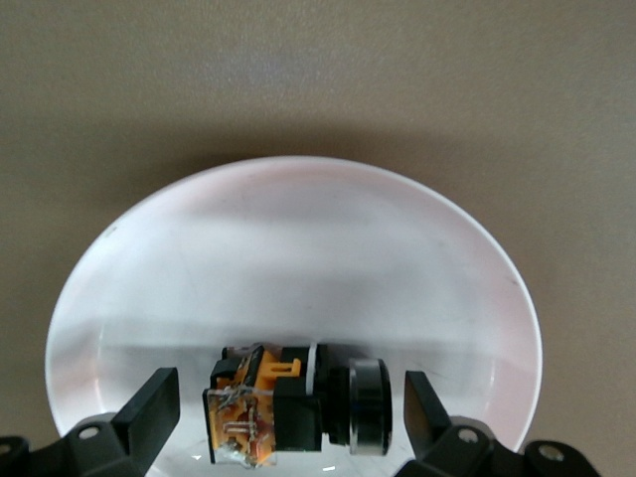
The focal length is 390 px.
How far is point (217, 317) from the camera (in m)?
0.153
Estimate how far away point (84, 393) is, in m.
0.151
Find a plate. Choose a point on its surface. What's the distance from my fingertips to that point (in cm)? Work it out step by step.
Where the fingertips would meet: at (295, 380), depth ≈ 16.4 cm
Plate: at (283, 250), depth ≈ 14.5 cm
Ahead = object depth - fingertip depth = 14.5 - 16.4 = -1.9 cm
Right of the fingertips ≈ -0.3 cm
Down from the fingertips ≈ -5.6 cm
Distance = √(ahead² + right² + down²) = √((-1.9)² + (-0.3)² + (-5.6)²) = 5.9 cm
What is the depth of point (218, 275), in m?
0.147
